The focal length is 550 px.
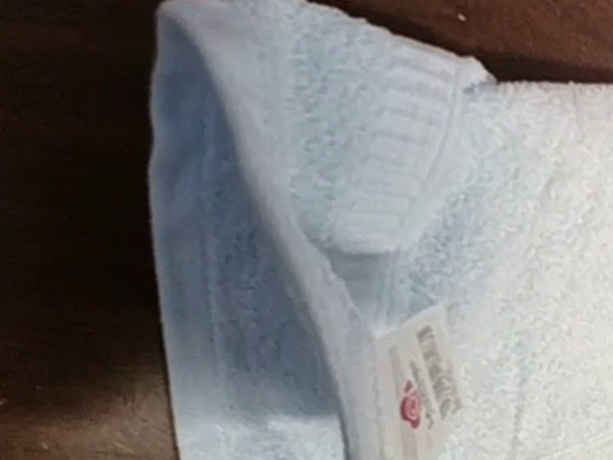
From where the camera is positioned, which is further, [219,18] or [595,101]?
[595,101]

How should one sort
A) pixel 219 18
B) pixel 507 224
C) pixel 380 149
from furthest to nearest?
1. pixel 507 224
2. pixel 380 149
3. pixel 219 18

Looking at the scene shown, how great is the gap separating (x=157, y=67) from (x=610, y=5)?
16.9 centimetres

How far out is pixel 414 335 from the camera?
15.7cm

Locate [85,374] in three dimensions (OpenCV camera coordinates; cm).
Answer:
(-5.9, 3.8, 13.5)

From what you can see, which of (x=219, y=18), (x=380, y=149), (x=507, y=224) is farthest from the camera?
(x=507, y=224)

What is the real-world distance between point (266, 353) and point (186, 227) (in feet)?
0.13

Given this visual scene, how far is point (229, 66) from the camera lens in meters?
0.12

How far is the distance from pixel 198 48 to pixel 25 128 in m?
0.05

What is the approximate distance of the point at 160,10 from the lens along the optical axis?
124 millimetres

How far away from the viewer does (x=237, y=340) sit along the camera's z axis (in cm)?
14.2

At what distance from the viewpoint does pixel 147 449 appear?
144 mm

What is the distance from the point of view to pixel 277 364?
14.5cm

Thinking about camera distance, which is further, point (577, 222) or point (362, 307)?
point (577, 222)

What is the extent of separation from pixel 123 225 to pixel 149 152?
20mm

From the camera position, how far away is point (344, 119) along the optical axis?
136 millimetres

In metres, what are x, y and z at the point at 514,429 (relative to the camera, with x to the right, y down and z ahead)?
(0.075, 0.073, 0.181)

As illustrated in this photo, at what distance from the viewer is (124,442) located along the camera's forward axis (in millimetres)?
141

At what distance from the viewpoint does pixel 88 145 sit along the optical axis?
0.13 meters

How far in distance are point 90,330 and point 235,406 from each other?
0.145 feet

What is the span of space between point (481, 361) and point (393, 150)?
3.09 inches

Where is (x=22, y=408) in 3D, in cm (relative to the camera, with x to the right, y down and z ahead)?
(-7.8, 4.8, 13.1)
